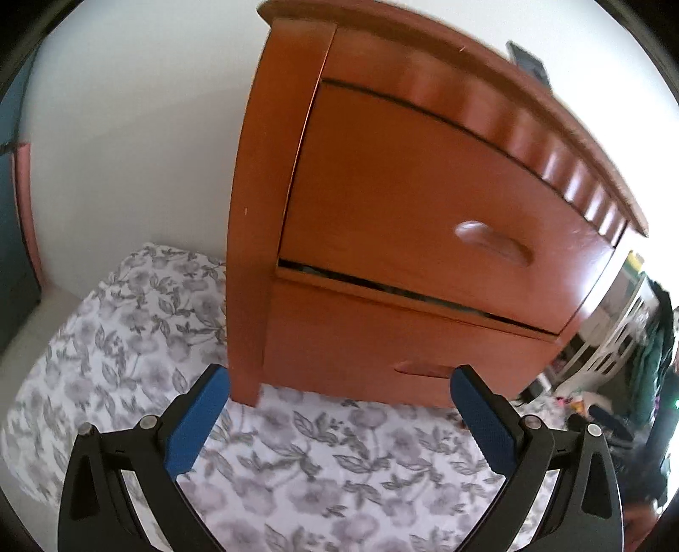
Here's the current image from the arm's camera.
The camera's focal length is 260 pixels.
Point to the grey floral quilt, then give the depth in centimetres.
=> <323, 459>, 32.3 cm
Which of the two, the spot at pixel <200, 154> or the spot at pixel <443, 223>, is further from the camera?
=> the spot at pixel <200, 154>
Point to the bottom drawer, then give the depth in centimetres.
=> <365, 340>, 24.4 cm
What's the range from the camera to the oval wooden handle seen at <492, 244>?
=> ~20.6 cm
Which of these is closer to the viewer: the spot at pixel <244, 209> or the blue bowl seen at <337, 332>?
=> not visible
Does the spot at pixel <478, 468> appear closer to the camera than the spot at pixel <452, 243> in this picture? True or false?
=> false
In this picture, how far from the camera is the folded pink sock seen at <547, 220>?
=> not in the image
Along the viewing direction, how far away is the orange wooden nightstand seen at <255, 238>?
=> ~20.7 cm
